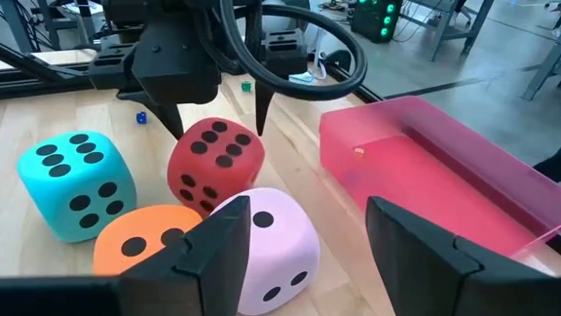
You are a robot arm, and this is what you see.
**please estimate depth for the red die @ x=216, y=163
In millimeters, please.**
Approximately 307 millimeters

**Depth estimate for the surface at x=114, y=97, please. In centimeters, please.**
Approximately 53.8 centimeters

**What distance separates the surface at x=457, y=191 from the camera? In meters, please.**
Approximately 0.422 meters

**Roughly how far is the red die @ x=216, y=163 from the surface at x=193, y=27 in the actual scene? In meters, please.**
Approximately 0.126 meters

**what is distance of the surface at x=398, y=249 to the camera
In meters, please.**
Approximately 0.083 meters

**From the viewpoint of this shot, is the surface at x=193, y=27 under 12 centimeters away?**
No

